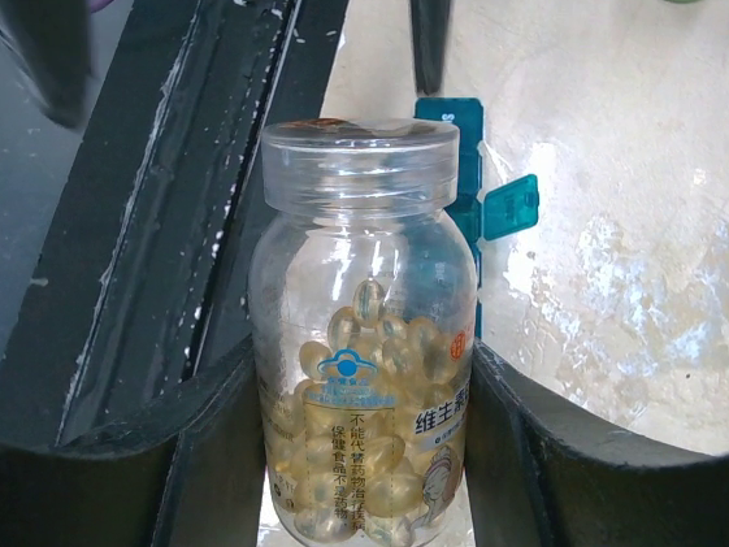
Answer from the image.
**Question:** I need to know which is nearer the camera, the point at [396, 351] or the point at [131, 235]. Answer in a sentence.
**Answer:** Between the point at [396, 351] and the point at [131, 235], the lens is nearest to the point at [396, 351].

**Question:** I need to know which is nearer the camera, the point at [702, 426] or the point at [259, 190]. Answer in a sentence.
**Answer:** Between the point at [702, 426] and the point at [259, 190], the lens is nearest to the point at [702, 426].

**Question:** I need to know which is nearer the camera, the point at [205, 425] or the point at [697, 198]. Answer in a sentence.
**Answer:** Between the point at [205, 425] and the point at [697, 198], the lens is nearest to the point at [205, 425].

